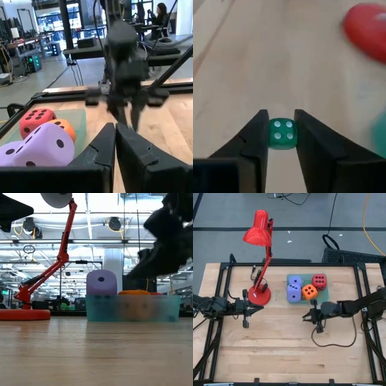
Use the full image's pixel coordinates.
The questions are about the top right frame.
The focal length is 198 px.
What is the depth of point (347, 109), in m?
0.23
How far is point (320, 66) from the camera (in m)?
0.27
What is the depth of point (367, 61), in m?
0.29
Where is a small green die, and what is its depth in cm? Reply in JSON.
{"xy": [281, 132], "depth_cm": 9.4}
